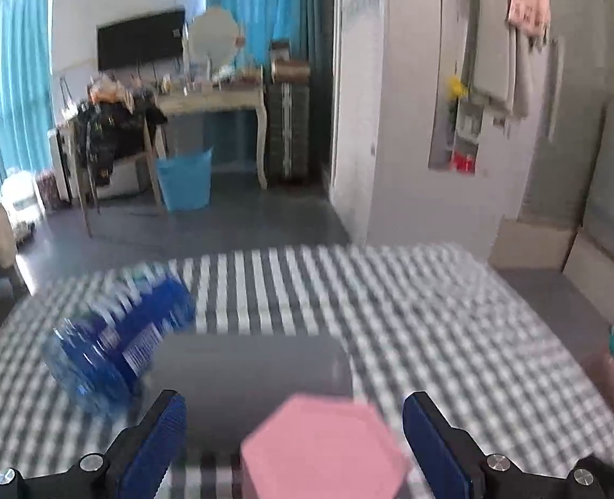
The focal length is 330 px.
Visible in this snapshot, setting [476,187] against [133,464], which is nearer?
[133,464]

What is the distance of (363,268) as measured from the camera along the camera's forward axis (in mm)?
359

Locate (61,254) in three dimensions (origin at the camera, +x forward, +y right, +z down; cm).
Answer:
(148.1, -134.9, -3.3)

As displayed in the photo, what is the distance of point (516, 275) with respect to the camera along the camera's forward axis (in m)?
1.42

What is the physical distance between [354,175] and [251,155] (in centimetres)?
128.4

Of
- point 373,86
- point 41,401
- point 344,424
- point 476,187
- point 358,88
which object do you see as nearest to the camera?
point 344,424

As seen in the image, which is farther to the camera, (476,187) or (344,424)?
(476,187)

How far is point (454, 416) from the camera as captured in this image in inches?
7.78

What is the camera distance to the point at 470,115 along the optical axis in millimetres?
1067

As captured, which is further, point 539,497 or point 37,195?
point 37,195

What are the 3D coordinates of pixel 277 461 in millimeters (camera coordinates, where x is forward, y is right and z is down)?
(83, -9, 62)

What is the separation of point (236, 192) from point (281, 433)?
2216 mm

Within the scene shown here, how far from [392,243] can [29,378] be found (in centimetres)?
123.9

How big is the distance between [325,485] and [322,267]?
288mm

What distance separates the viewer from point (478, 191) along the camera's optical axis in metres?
1.21

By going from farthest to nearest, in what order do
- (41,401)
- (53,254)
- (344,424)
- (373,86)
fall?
1. (53,254)
2. (373,86)
3. (41,401)
4. (344,424)

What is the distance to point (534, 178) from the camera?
1228 mm

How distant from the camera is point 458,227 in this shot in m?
1.28

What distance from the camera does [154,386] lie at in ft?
0.46

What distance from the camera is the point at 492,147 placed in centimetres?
114.3

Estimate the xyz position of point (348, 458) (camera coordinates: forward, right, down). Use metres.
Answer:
(0.085, 0.013, 0.062)

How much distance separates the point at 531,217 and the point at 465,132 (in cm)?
59.6

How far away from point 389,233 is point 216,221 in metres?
0.97
